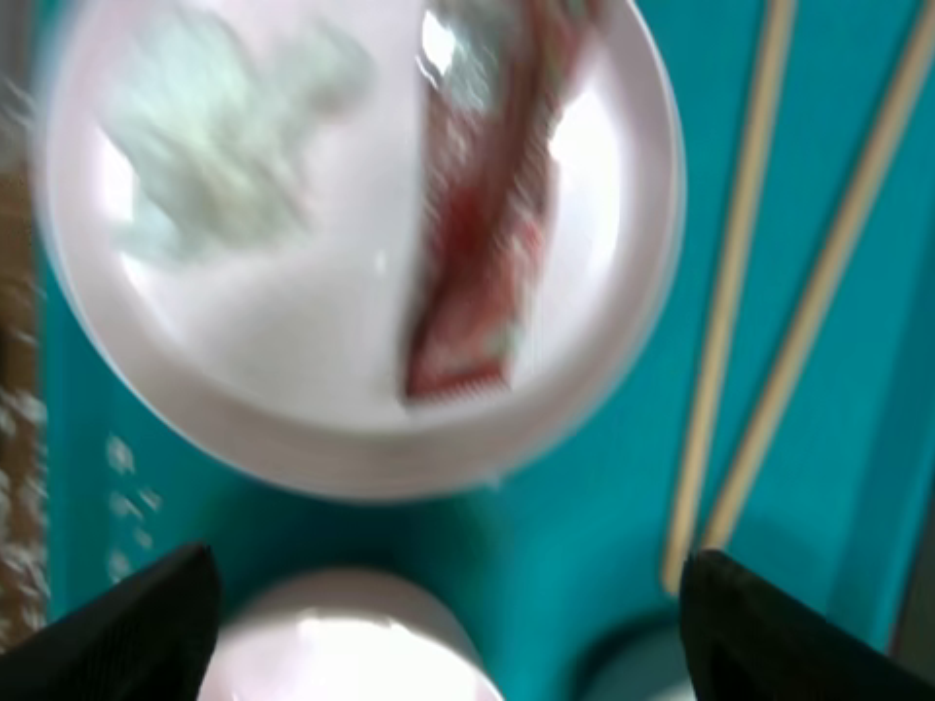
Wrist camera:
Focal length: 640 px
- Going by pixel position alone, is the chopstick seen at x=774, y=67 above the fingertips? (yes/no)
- Yes.
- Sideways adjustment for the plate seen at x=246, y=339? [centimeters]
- Estimate: 6.8cm to the left.
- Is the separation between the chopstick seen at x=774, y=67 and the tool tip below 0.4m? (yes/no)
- Yes
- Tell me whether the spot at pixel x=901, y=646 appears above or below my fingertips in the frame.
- In the frame, the spot at pixel x=901, y=646 is below the fingertips.
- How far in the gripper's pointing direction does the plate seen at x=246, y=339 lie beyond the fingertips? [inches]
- That'd be 4.6in.
